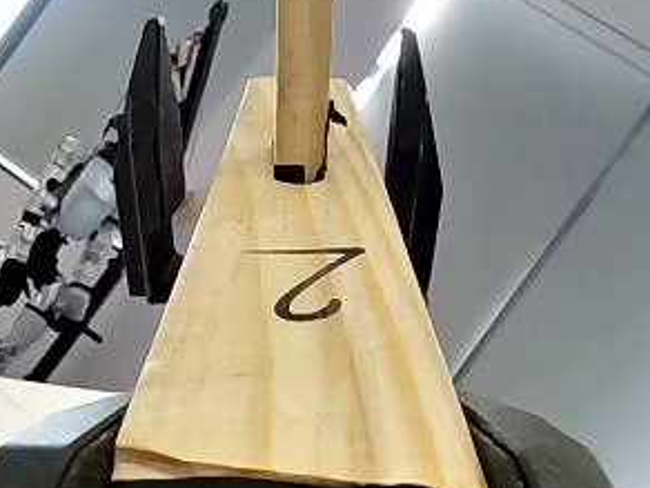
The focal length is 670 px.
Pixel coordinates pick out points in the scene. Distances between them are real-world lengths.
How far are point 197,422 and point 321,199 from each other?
64 mm

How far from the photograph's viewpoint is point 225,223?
0.126 metres

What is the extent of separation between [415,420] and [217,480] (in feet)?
0.080

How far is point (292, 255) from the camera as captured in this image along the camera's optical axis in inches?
4.61

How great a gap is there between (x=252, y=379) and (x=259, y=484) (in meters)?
0.018

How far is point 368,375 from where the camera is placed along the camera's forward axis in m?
0.086

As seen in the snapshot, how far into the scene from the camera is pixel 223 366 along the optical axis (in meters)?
0.090

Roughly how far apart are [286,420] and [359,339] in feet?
0.065

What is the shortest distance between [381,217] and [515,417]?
0.175 feet

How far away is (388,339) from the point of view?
0.311 feet

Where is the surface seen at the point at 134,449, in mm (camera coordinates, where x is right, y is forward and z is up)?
(-22, 75, -24)

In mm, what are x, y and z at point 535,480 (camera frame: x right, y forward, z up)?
(22, 68, -25)

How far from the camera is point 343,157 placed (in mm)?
143

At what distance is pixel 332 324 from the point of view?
9.9 centimetres

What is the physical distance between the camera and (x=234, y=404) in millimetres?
82

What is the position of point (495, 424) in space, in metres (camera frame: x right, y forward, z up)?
(0.020, 0.077, -0.021)

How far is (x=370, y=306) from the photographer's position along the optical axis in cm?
10.3
